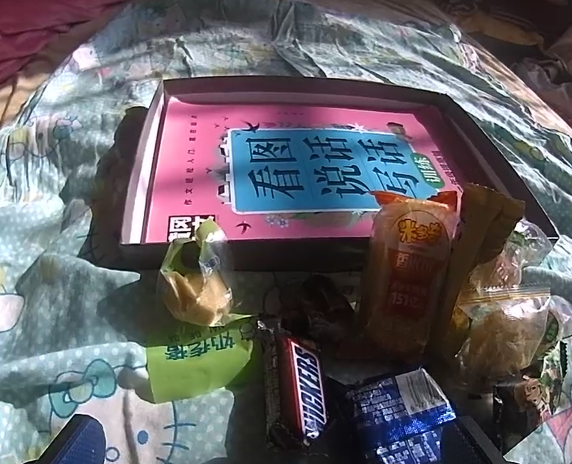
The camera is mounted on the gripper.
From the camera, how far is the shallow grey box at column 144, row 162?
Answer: Approx. 290 mm
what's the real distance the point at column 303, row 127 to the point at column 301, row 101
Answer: Approx. 51 mm
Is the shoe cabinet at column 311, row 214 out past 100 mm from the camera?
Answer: I can't find the shoe cabinet in this picture.
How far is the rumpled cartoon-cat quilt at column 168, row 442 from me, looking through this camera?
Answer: Approx. 168 mm
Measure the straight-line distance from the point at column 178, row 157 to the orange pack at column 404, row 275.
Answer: Approx. 205 mm
